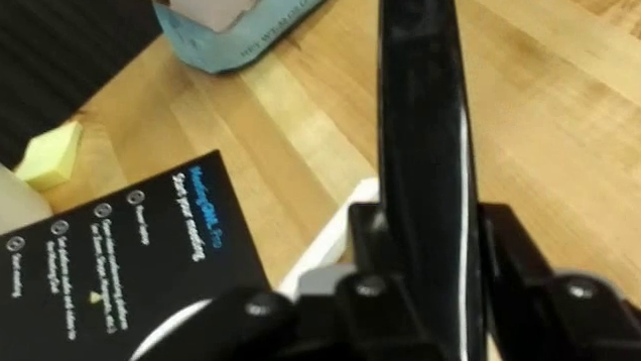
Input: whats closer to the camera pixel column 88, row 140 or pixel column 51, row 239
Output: Pixel column 51, row 239
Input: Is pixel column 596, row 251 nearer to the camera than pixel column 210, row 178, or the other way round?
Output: Pixel column 596, row 251
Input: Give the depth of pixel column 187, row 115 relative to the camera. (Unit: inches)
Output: About 19.9 in
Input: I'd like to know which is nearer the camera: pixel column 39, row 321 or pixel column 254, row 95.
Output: Pixel column 39, row 321
